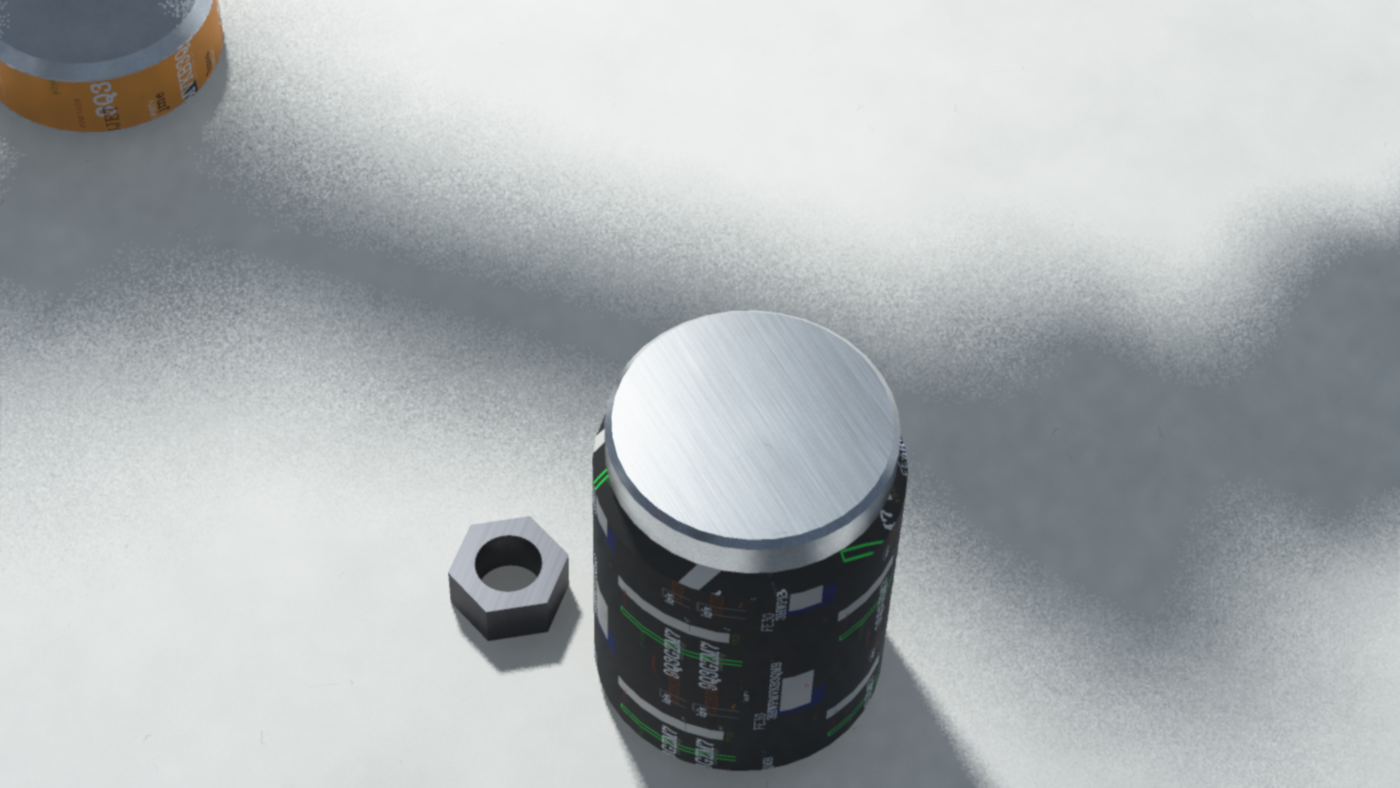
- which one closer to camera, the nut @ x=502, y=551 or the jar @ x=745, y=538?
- The jar is closest.
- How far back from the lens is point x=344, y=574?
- Its depth is about 88.3 centimetres.
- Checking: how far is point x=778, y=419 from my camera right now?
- Somewhere near 77.4 centimetres.
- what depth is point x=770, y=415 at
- Roughly 77.4 centimetres from the viewpoint.
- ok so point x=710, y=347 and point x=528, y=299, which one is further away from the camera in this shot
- Point x=528, y=299 sits farther back.
